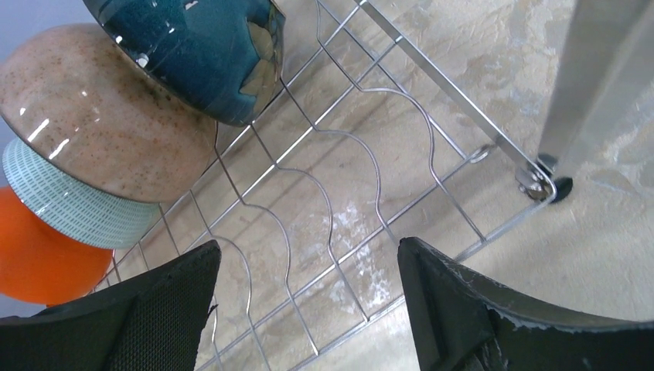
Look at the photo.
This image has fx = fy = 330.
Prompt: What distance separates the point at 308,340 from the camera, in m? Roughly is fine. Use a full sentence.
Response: The camera sees the point at 308,340 at a depth of 0.25 m.

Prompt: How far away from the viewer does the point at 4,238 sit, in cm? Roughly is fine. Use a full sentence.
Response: The distance between the lens and the point at 4,238 is 24 cm.

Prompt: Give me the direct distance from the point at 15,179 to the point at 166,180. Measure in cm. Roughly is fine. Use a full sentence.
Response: The point at 15,179 and the point at 166,180 sit about 10 cm from each other.

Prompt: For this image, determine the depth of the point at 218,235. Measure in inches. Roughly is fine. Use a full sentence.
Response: From the viewpoint of this photo, the point at 218,235 is 12 in away.

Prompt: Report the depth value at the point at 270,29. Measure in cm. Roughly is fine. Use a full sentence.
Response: Along the camera's viewing axis, the point at 270,29 is 19 cm out.

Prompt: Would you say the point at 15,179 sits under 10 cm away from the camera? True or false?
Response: False

